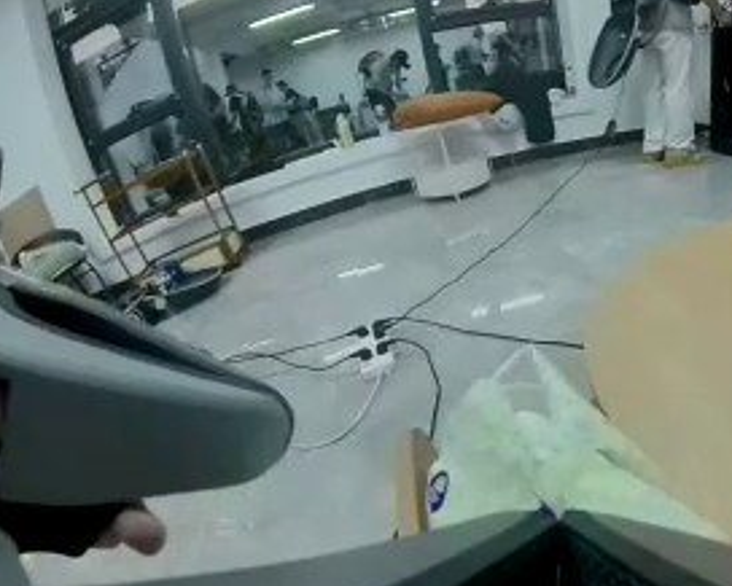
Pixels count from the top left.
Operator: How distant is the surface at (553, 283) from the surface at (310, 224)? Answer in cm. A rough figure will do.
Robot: Approximately 191 cm
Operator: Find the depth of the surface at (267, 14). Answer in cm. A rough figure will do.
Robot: Approximately 254 cm
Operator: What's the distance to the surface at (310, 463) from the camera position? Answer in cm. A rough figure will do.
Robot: Approximately 91 cm
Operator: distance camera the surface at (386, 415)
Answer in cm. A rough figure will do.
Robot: Approximately 95 cm
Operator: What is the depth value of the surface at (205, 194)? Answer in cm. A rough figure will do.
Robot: Approximately 266 cm
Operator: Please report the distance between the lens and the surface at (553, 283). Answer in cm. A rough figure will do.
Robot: Approximately 113 cm
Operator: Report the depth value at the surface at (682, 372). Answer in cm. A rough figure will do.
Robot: Approximately 18 cm
